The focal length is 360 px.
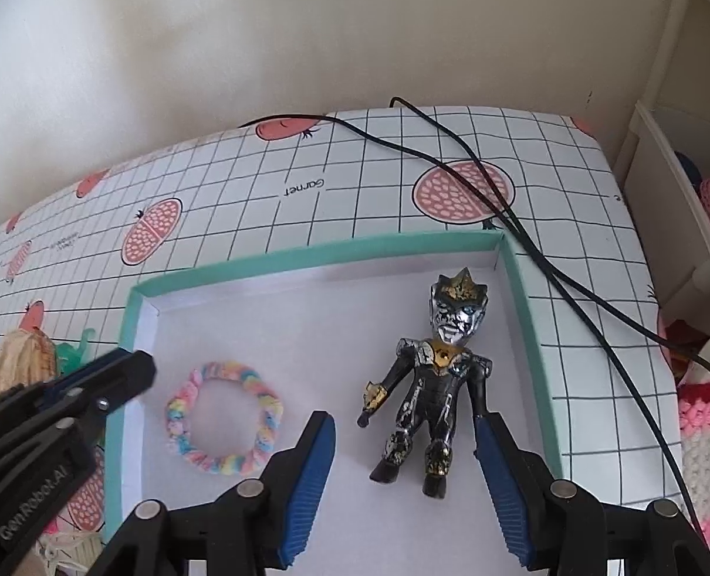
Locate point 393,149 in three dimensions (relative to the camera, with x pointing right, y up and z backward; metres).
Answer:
(0.026, 0.103, -0.252)

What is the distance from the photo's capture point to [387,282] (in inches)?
7.55

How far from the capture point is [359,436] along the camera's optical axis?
6.23 inches

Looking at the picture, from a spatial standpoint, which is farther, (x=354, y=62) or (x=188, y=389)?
(x=354, y=62)

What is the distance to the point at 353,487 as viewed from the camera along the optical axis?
147 millimetres

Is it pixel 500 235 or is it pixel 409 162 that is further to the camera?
pixel 409 162

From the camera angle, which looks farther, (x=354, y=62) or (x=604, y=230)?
(x=354, y=62)

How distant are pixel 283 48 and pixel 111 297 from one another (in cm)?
28.2

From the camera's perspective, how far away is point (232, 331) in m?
0.197

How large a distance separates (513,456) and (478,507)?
0.076 meters

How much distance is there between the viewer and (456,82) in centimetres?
30.7

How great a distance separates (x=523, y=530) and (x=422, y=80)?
36.8 centimetres

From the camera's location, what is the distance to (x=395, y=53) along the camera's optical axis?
11.62 inches

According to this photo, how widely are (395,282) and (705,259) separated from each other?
0.231 m

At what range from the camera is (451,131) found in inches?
9.99

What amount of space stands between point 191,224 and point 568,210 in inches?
10.56

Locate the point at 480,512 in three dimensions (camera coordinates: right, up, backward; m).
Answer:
(0.054, -0.100, -0.130)

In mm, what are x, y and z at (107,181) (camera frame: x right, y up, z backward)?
(-286, 127, -329)

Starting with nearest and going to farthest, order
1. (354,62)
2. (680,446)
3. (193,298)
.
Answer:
(680,446), (193,298), (354,62)

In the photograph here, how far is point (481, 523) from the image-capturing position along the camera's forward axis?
0.128 meters

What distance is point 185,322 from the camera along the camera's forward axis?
0.679 ft

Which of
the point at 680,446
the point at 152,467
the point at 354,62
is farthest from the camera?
the point at 354,62

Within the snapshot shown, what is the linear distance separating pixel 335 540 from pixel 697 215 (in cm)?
32.9
